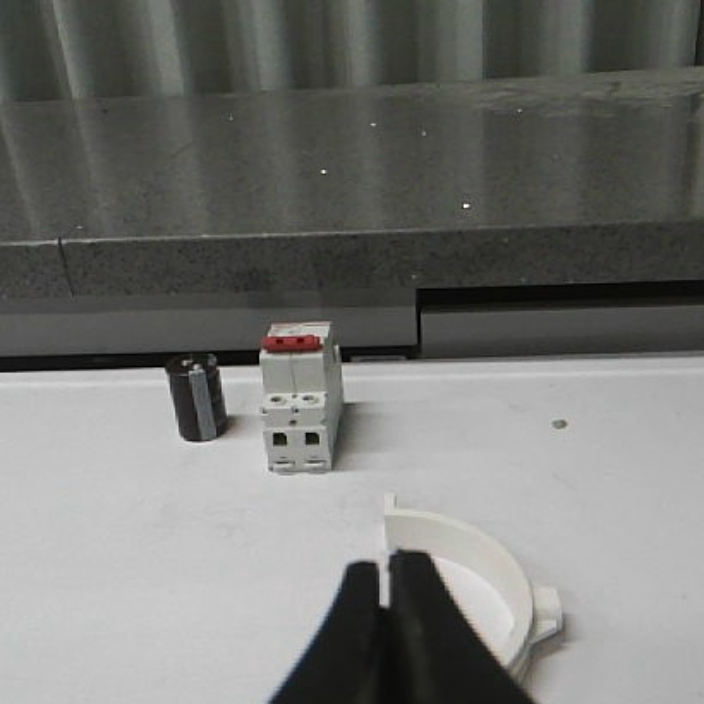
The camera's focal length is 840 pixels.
What would the black cylinder measure tip to tip, in metres?
about 0.053 m
What gripper opening do I need for the black cylinder, in metres?
about 0.030 m
